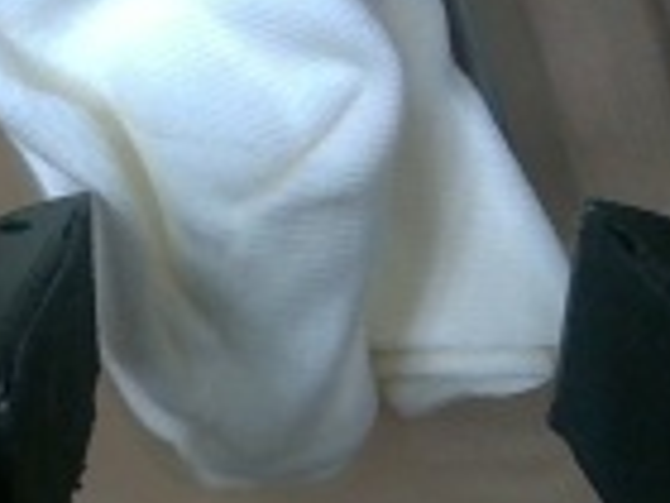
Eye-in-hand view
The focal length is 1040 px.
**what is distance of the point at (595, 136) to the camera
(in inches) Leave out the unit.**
7.0

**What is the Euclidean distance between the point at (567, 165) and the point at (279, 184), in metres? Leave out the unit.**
0.093

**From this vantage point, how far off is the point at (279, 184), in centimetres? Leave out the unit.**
9.7

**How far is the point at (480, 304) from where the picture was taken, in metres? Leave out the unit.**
0.118

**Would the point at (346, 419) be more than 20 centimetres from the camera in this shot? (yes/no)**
no

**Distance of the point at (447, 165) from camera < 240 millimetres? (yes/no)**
yes

